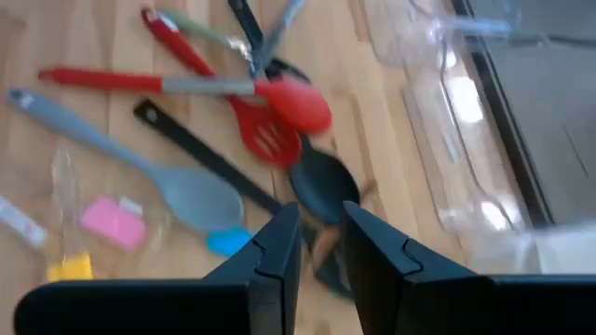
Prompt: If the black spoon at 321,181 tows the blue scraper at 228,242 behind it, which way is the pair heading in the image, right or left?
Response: right

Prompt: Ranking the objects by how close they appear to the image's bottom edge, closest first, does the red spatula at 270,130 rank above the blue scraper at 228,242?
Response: no

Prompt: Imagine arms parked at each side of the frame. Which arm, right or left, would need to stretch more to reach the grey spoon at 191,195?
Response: right

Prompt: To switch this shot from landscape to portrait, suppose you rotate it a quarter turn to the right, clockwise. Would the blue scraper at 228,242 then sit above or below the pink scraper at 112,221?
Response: below

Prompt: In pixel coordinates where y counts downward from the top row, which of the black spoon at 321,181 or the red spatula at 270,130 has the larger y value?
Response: the black spoon

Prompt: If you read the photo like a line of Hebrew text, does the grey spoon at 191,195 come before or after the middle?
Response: after

